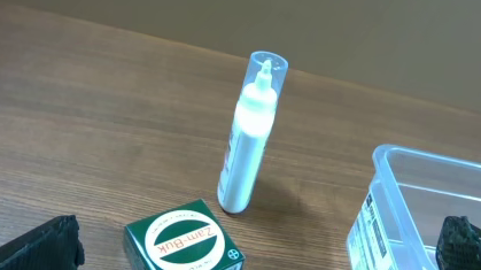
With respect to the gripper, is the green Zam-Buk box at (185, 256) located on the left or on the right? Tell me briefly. Left, as far as I can tell.
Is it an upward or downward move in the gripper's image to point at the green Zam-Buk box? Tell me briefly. Down, toward the green Zam-Buk box.
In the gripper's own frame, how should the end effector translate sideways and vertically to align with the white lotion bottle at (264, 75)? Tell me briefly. You'd move 0.2 centimetres to the right and 3.4 centimetres down.
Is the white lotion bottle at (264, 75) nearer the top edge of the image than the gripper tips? Yes.
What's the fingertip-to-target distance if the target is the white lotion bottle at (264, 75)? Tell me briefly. 19.6 centimetres in a straight line.
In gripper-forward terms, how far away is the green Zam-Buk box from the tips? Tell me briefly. Looks like 11.1 centimetres.
